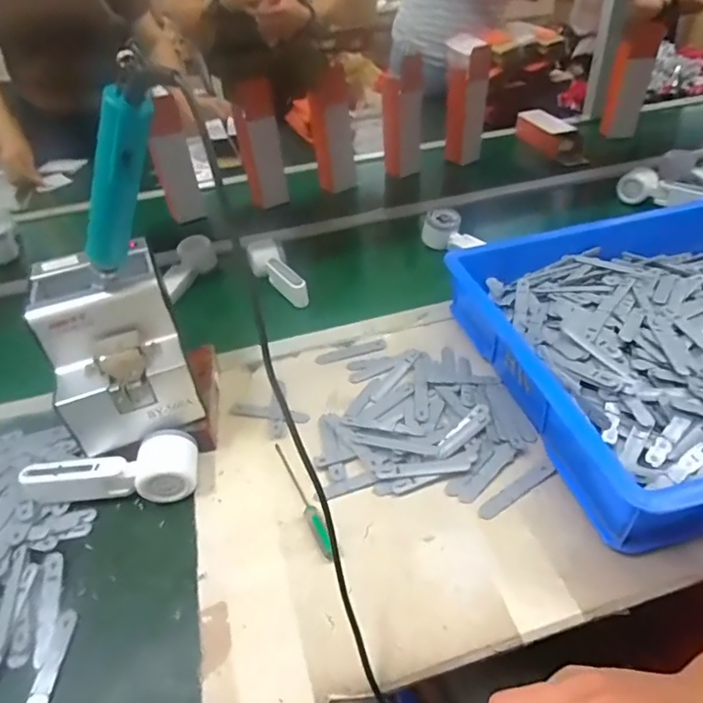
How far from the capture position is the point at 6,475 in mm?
524

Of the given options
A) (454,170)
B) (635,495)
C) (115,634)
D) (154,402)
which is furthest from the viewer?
(454,170)

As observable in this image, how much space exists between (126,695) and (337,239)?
2.475 feet

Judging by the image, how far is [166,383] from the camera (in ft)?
1.624

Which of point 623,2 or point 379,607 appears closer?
point 379,607

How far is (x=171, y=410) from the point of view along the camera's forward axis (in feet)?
1.668

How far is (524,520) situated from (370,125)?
1.228m

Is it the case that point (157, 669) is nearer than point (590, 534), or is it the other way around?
point (157, 669)

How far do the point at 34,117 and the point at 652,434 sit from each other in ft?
5.358

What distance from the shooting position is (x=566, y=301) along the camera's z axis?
1.975 ft

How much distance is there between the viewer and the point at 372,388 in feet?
2.003

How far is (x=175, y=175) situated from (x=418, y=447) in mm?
797

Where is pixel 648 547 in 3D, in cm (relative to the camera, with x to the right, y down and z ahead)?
(25.3, 16.7, 42.6)

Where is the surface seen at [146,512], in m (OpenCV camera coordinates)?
(-0.206, 0.162, 0.502)

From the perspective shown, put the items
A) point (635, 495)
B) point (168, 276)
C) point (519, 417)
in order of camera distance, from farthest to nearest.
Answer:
point (168, 276), point (519, 417), point (635, 495)

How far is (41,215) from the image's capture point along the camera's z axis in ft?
3.521

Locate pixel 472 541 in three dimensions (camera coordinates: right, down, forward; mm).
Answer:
(109, 170, 449)

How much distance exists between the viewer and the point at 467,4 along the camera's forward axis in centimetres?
142.2

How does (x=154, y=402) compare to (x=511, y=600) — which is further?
(x=154, y=402)

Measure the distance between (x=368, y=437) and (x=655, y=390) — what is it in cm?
29.4

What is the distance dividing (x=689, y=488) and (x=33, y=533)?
57.6 cm

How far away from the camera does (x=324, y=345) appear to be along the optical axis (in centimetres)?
67.4

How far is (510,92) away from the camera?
129.9 cm
